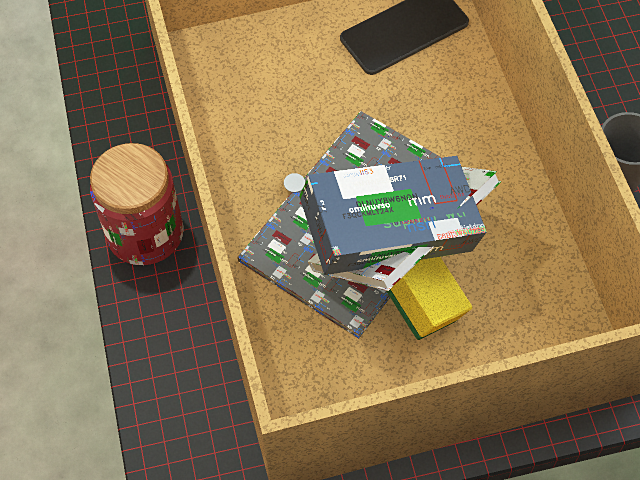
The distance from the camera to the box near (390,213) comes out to 1.2 m.
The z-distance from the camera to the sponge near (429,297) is 1.2 m.
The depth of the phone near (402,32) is 1.5 m.
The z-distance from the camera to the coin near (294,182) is 1.3 m.
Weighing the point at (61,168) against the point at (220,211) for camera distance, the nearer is the point at (220,211).
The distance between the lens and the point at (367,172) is 1.2 m.
